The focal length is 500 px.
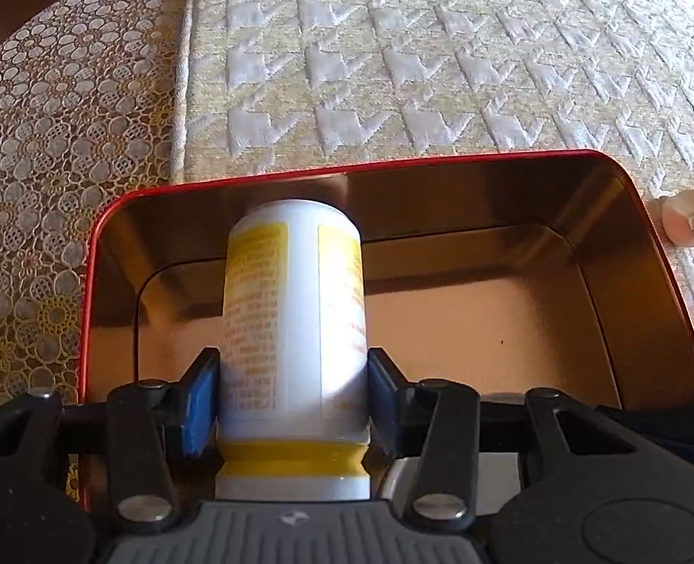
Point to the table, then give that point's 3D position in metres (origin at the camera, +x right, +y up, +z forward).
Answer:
(433, 46), at (0.053, 0.135, 0.268)

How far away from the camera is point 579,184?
0.17 metres

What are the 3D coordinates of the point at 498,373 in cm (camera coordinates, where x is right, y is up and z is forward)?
(5.9, -3.6, 18.8)

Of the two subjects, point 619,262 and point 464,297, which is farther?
point 464,297

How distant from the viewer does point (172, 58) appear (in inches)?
10.17

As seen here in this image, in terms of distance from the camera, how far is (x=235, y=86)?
0.24 metres

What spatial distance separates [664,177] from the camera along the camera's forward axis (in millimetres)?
242

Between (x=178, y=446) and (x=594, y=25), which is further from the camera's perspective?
(x=594, y=25)

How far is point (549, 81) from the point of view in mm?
264

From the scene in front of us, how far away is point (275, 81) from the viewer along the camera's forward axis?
0.25m

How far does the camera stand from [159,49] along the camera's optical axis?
26.1cm

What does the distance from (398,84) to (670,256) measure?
170 mm

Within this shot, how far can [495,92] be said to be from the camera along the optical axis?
0.26 meters

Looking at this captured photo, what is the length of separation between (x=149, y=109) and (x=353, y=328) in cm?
18.3

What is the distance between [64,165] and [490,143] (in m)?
0.22

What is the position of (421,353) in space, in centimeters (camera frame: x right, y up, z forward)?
(2.8, -2.7, 19.0)

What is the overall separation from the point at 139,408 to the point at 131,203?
0.08 m

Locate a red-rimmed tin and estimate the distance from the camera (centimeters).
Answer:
(656, 257), 14.9 centimeters

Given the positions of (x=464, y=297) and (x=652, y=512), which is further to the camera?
(x=464, y=297)
